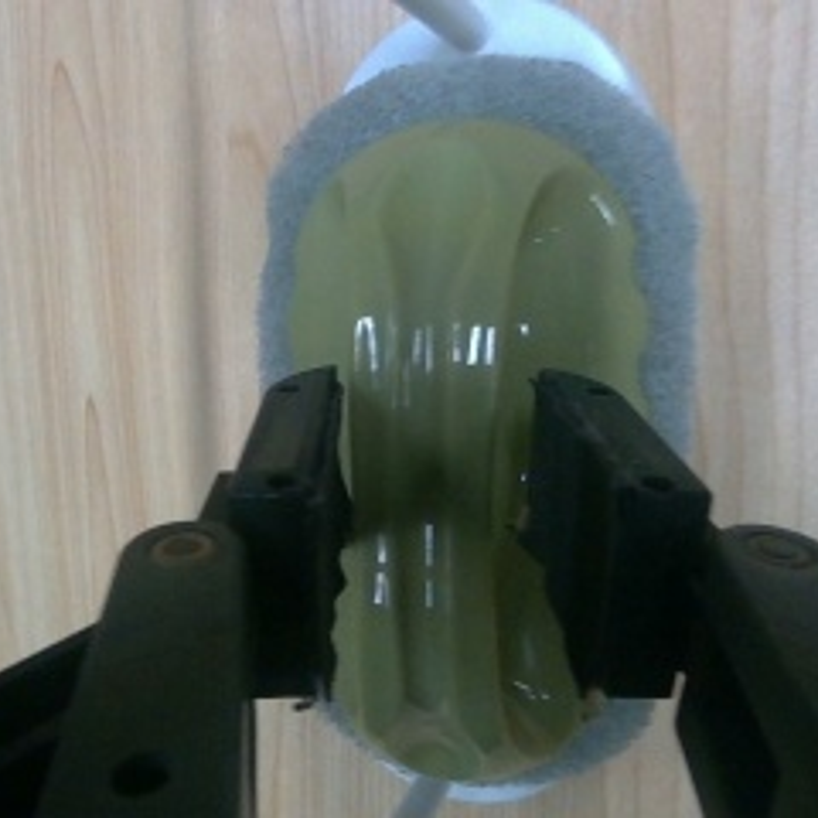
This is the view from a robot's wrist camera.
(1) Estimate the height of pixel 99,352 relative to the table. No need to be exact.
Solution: 0.00 m.
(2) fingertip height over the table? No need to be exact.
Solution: 0.06 m.
